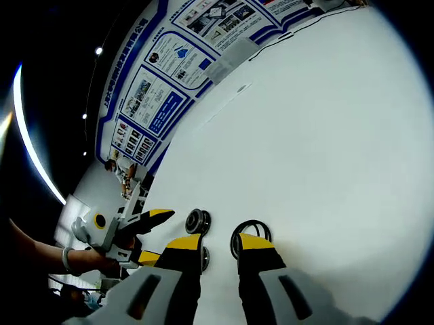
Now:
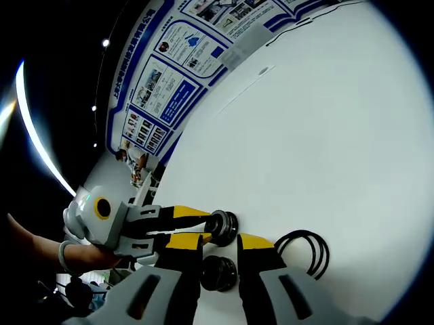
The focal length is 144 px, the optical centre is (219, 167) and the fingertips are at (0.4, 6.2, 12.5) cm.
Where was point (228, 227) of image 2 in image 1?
[202, 221]
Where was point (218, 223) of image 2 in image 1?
[195, 218]
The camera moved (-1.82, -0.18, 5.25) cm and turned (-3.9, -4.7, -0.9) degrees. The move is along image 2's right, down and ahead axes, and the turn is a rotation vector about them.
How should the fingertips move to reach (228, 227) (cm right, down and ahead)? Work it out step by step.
Same point in image 1: (202, 221)
Lens distortion: small
Corrected for the turn = (202, 221) rotated by (3.9, 4.7, 0.9) degrees = (213, 210)
Parallax in y = 210 - 227 = -17 px
Pixels from centre = 210 - 167 = 43 px
Depth = (focal length × move down - pixels from centre × move ahead) / parallax = (144 × (-0.18) - 43 × 5.25) / (-17) = (-25.92 - 225.75) / (-17) = -251.67 / (-17) = 14.8 cm
Right of the camera ≈ 1.0 cm
Down from the camera ≈ 6.6 cm
Offset = (right, down, depth) - fingertips = (1.0, 6.6, 14.8) - (0.4, 6.2, 12.5) = (0.6, 0.4, 2.3) cm
Would the fingertips close on that exact spot? no
